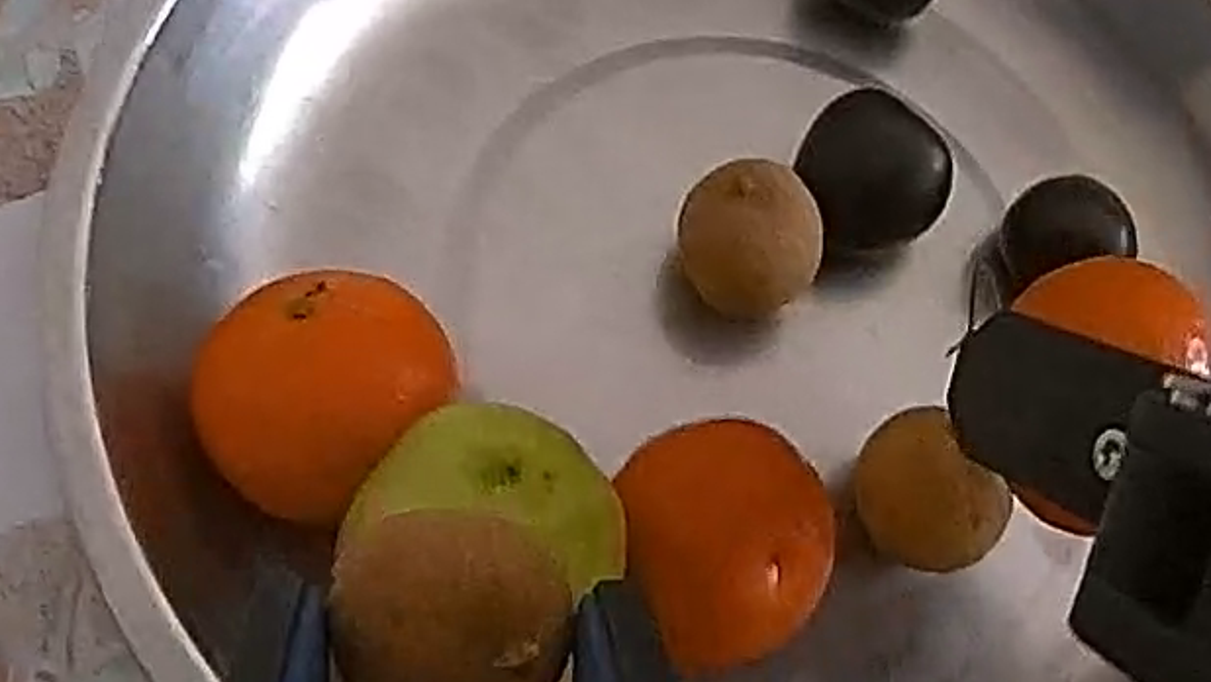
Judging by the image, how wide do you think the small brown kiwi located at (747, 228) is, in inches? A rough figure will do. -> Best guess: 1in.
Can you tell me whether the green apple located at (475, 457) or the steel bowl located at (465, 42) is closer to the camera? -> The green apple is closer to the camera.
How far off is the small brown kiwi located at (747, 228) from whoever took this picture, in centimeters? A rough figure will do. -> Roughly 19cm from the viewpoint.
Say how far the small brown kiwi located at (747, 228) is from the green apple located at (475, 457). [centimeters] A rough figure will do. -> About 7cm, straight-line.
